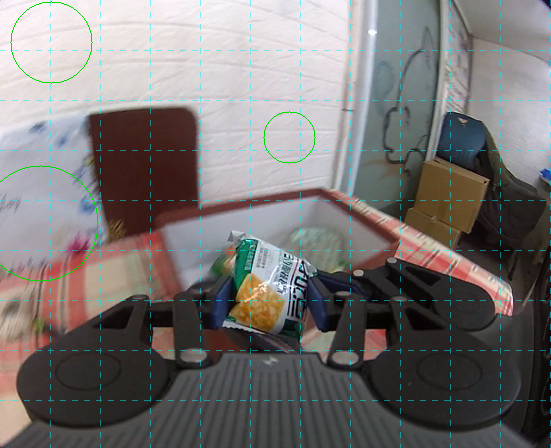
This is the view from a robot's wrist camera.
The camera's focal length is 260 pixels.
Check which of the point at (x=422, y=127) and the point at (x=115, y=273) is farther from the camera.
point at (x=422, y=127)

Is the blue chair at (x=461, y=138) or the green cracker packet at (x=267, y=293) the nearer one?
green cracker packet

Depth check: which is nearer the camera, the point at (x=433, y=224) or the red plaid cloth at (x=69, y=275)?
red plaid cloth at (x=69, y=275)

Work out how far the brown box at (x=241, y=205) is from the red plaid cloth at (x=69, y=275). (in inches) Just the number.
12.0

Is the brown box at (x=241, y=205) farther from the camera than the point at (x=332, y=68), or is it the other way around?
point at (x=332, y=68)

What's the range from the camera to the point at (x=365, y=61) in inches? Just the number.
25.1

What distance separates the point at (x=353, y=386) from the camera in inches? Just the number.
1.9

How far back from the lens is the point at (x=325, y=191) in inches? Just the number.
16.9

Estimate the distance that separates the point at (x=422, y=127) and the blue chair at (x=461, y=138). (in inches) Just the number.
11.7

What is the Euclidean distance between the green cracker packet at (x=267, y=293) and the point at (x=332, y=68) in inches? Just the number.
27.8

